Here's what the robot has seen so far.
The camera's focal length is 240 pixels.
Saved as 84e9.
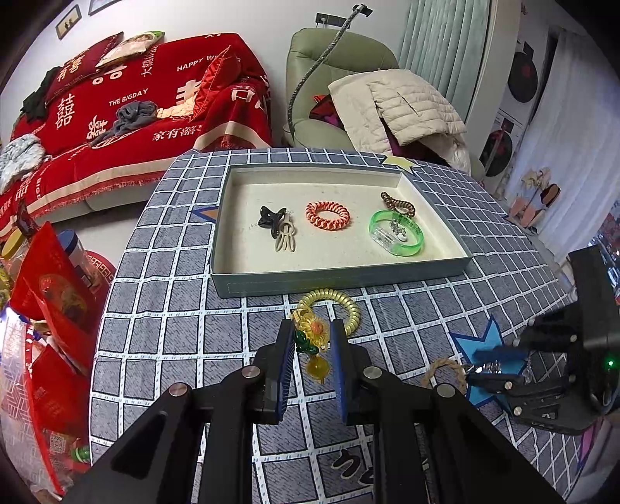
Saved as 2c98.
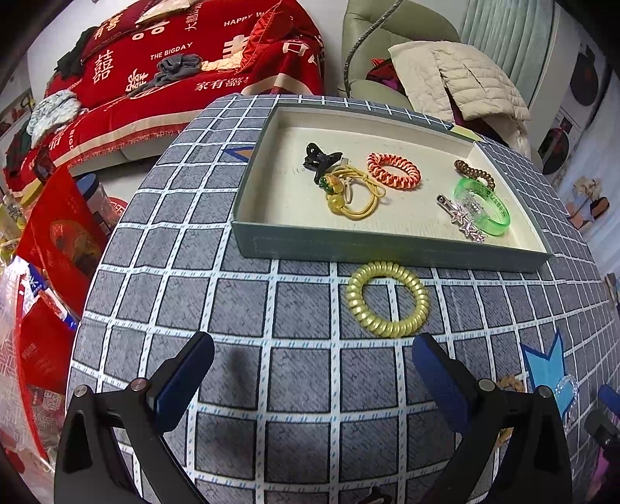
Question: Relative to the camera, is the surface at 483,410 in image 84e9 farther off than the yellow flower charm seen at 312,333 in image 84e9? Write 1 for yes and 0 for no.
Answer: 1

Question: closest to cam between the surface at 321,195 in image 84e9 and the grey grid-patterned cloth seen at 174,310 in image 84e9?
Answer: the grey grid-patterned cloth seen at 174,310 in image 84e9

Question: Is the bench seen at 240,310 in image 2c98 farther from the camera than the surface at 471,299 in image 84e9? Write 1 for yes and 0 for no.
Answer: 0

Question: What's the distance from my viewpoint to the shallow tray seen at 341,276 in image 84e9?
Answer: ~8.6 inches

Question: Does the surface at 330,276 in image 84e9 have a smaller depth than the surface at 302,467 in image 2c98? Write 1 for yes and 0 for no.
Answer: 0

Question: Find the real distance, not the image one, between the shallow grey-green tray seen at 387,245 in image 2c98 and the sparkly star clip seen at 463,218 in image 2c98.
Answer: ~4.4 inches

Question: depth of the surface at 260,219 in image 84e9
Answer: ~10.8 inches

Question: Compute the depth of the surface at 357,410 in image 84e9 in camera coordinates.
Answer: ~2.5 inches

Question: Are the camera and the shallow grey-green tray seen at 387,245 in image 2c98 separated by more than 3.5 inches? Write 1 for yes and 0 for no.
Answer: 1

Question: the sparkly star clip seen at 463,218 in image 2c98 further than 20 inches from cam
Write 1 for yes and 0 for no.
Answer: 0

